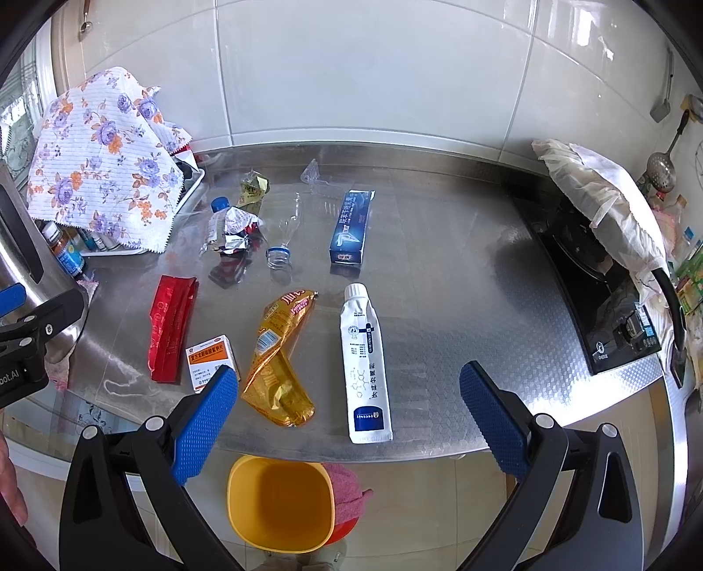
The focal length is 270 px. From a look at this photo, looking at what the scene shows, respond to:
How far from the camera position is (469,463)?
78.9 centimetres

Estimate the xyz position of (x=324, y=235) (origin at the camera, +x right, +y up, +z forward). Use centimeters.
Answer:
(-3.7, 7.6, 37.9)

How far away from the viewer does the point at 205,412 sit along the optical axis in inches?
3.04

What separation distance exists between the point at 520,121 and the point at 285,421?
65.5 centimetres

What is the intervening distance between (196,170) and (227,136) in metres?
0.096

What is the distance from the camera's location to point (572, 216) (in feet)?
1.248

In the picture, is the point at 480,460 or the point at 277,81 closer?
the point at 277,81

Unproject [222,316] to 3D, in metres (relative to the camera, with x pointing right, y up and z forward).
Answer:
(-0.151, -0.033, 0.295)

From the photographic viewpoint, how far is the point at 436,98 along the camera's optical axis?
1.303 ft

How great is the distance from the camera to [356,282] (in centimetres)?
33.1

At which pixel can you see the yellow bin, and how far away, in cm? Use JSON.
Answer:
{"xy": [281, 505], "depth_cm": 50.5}

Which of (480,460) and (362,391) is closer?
(362,391)

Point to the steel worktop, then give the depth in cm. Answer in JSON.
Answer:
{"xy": [440, 272], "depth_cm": 34.7}

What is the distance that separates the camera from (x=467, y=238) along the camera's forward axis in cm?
39.2

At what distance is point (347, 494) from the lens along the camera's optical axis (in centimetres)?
55.3

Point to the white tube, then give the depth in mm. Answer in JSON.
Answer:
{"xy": [365, 365], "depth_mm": 256}

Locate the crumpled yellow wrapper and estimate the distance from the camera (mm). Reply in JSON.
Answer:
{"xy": [281, 360], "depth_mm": 255}

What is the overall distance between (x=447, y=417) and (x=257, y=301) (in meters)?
0.246

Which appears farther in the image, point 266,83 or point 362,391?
point 266,83

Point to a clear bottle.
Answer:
[286, 237]

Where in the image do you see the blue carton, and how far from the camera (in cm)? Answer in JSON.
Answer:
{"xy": [352, 226], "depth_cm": 35.1}

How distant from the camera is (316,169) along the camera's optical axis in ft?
1.500

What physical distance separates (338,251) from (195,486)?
3.475ft
